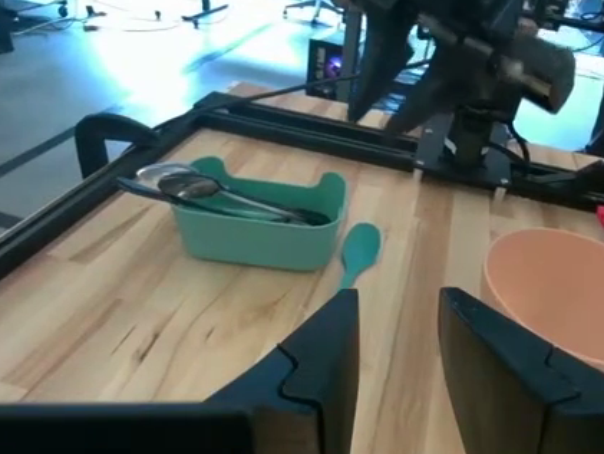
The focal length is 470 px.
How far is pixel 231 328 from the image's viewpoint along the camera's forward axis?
0.381m

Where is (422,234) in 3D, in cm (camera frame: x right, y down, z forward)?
(13.2, 0.9, 49.4)

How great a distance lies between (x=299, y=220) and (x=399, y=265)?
0.108 m

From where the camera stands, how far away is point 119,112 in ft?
9.127

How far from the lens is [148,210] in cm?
50.7

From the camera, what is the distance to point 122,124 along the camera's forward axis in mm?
578

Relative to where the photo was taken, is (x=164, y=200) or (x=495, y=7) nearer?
(x=495, y=7)

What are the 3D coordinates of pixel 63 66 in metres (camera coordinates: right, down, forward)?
(-1.557, -1.058, 3.289)

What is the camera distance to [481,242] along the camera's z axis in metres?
0.489

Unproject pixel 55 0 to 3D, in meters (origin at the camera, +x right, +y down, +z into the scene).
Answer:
(-1.964, -1.819, 4.008)

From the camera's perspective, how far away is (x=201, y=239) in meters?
0.429

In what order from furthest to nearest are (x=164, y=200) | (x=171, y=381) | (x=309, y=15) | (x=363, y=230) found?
(x=309, y=15), (x=363, y=230), (x=164, y=200), (x=171, y=381)

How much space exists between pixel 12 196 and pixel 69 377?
201.7 centimetres

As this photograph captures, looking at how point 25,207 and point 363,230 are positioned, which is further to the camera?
point 25,207

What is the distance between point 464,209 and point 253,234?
10.55 inches

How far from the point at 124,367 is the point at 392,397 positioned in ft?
0.634

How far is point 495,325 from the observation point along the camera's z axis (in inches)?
3.16

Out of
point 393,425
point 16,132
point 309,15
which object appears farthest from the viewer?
point 309,15

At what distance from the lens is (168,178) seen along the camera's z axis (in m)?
0.430

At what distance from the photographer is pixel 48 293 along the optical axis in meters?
0.404

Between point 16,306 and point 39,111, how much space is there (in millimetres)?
2720

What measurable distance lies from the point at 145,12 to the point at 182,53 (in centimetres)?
91.4
